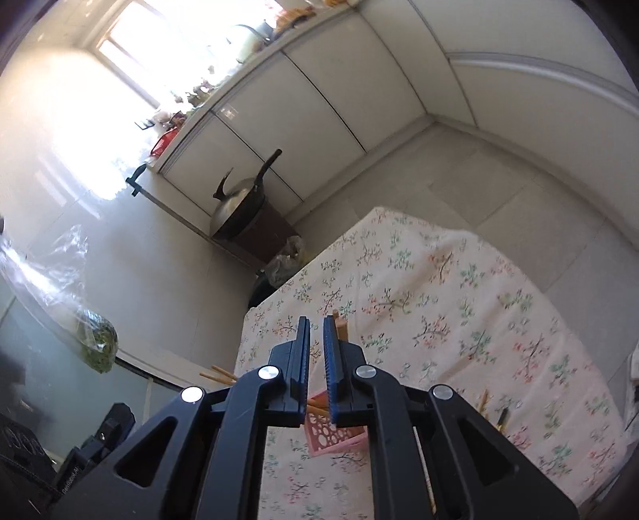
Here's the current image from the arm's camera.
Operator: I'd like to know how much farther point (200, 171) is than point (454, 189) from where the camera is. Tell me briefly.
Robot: Taking point (454, 189) as the reference, point (200, 171) is farther away by 26.5 centimeters.
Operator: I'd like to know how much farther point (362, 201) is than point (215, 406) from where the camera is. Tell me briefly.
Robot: Taking point (215, 406) as the reference, point (362, 201) is farther away by 101.2 centimeters.
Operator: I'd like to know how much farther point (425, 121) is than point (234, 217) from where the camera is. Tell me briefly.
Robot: Taking point (234, 217) as the reference, point (425, 121) is farther away by 14.4 centimeters.
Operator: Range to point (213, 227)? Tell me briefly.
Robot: From where the picture was taken, point (213, 227) is about 93.2 centimeters away.
